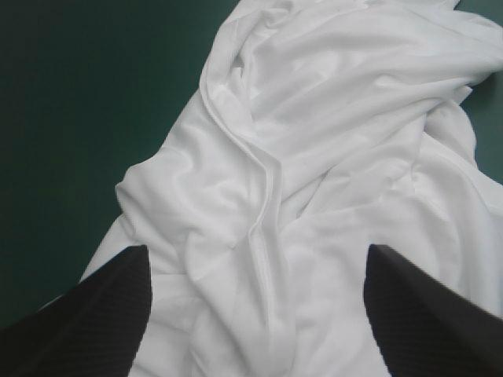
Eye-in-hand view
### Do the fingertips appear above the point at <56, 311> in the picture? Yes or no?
yes

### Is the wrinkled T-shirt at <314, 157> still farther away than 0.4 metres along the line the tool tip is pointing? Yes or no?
no

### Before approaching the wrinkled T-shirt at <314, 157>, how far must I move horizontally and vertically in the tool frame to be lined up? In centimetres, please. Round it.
5 centimetres to the right / 3 centimetres down

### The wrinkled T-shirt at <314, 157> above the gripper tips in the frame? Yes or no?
yes

